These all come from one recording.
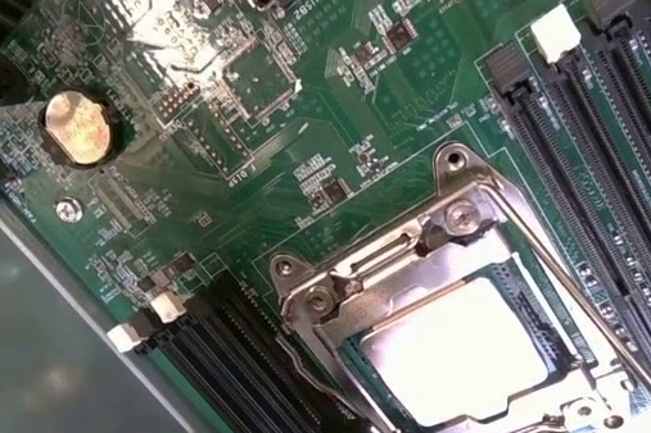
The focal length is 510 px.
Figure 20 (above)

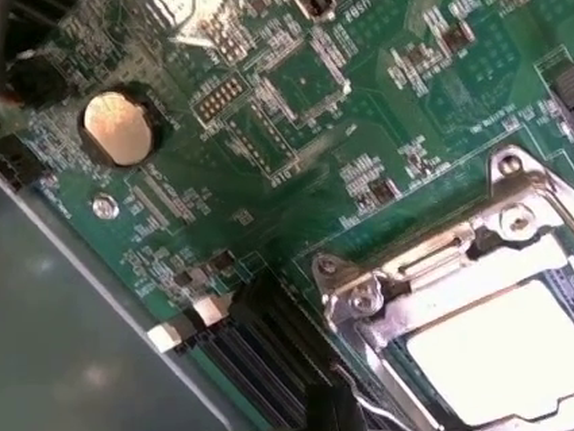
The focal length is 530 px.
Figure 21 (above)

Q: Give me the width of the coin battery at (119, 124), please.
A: 2.1 cm
